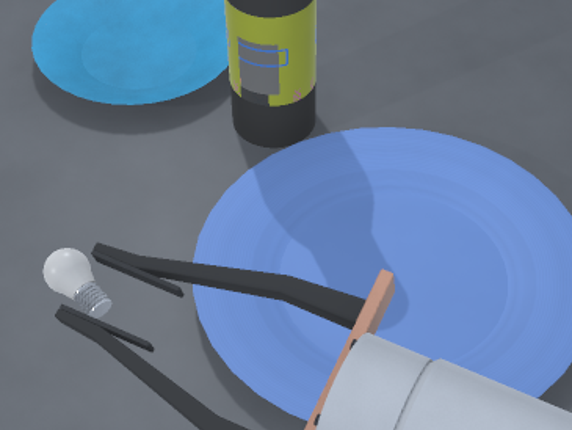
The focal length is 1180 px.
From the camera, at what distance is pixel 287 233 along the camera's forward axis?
77.9 centimetres

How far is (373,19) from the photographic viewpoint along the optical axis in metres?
0.936

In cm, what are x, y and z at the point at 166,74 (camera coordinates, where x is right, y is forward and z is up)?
(-8.8, 88.8, 10.4)

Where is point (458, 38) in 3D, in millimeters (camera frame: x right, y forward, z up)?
(135, 920, 138)

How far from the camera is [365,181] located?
80.7 centimetres

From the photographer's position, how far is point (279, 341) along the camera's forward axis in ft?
2.346

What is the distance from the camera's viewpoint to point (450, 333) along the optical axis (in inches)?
28.46

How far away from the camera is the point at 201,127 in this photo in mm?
855

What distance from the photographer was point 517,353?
70.3 centimetres

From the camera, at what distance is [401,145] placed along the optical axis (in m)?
0.822

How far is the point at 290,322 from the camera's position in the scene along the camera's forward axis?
2.396 ft

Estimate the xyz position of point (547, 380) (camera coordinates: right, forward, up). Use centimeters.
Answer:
(15.4, 68.5, -9.8)
